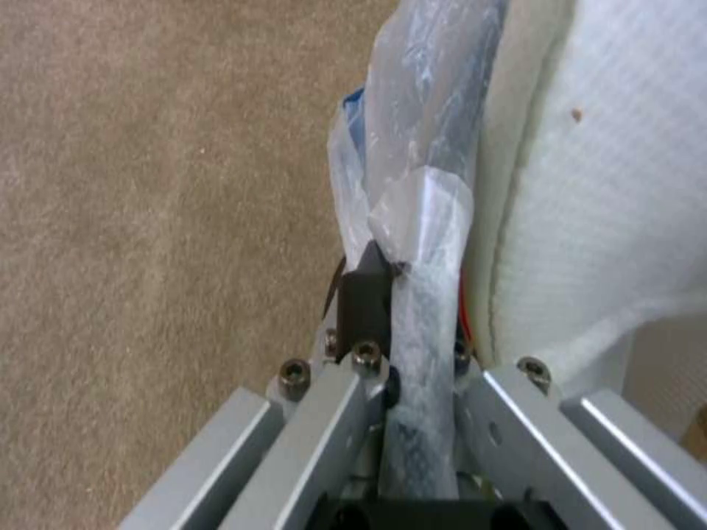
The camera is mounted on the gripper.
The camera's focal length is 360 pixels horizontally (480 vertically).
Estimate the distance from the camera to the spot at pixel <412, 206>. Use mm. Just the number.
114

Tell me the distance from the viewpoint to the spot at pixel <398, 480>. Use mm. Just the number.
94

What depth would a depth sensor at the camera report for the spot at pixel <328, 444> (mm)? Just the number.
73

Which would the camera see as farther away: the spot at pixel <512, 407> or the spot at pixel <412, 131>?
spot at pixel <412, 131>

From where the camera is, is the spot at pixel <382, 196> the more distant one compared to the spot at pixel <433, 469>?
yes

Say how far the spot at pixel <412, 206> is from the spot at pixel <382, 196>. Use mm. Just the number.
23

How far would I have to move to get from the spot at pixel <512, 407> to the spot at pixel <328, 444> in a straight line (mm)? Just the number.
40

